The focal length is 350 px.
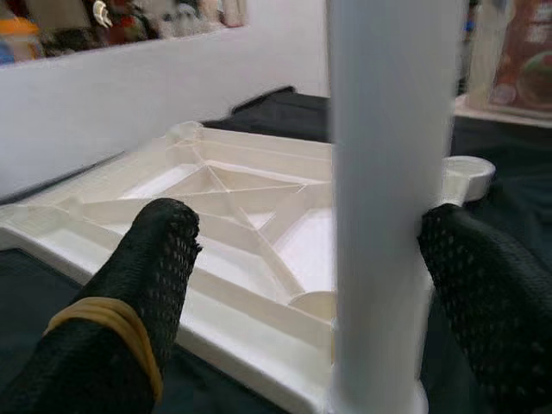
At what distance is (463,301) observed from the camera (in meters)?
0.076

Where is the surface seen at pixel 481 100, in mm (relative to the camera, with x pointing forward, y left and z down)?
(616, -357, -183)

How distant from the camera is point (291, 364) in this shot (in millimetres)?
222

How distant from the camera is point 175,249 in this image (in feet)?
0.262

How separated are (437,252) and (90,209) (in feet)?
1.380

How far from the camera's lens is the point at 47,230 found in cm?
40.1

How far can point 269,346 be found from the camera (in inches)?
9.33

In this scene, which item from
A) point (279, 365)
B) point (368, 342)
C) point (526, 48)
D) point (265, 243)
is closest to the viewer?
point (368, 342)

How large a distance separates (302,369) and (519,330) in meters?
0.179

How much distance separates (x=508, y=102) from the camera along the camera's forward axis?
0.581m

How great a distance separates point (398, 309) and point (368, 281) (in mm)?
14

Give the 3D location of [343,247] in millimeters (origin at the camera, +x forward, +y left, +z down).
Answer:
(108, -20, 14)

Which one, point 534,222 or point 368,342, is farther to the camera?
point 534,222

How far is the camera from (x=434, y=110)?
8.9 cm

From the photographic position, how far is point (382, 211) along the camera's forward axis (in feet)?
0.318

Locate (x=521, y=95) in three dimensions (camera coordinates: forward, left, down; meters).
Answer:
(0.563, -0.390, -0.175)

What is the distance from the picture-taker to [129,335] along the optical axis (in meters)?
0.058

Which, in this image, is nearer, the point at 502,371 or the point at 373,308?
the point at 502,371

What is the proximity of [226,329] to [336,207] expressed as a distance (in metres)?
0.181

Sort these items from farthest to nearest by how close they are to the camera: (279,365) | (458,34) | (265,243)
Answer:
(265,243)
(279,365)
(458,34)

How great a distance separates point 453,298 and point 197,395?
0.214m

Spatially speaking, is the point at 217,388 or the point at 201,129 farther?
the point at 201,129
